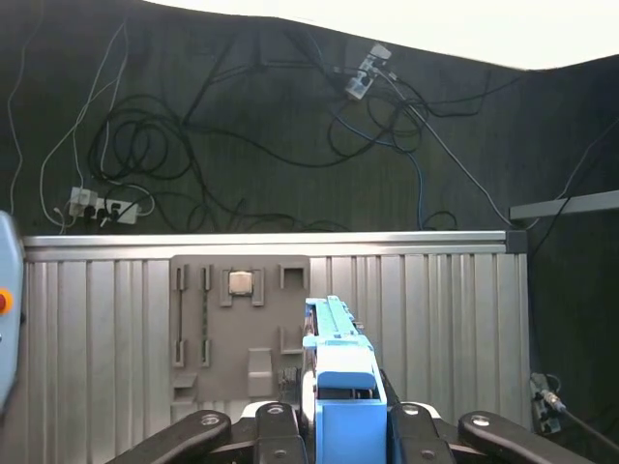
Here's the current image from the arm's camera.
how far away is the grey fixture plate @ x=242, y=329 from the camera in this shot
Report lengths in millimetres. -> Approximately 571 mm
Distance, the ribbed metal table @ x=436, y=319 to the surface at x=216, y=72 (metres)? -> Approximately 1.214 m
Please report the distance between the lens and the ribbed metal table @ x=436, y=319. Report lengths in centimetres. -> Approximately 61.4 cm
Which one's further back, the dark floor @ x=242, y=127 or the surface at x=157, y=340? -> The dark floor @ x=242, y=127
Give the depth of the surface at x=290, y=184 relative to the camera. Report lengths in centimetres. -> Approximately 142.3 cm
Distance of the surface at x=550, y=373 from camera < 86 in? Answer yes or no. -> Yes
